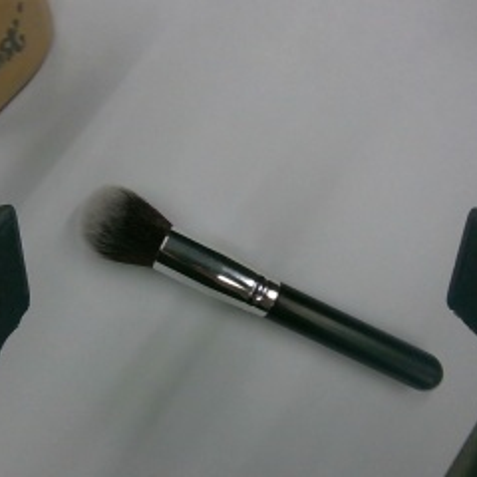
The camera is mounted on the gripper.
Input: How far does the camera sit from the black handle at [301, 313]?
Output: Roughly 0.177 metres.
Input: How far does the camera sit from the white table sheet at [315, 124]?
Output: Roughly 0.203 metres.
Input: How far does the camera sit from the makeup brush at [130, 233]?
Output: Roughly 0.169 metres.
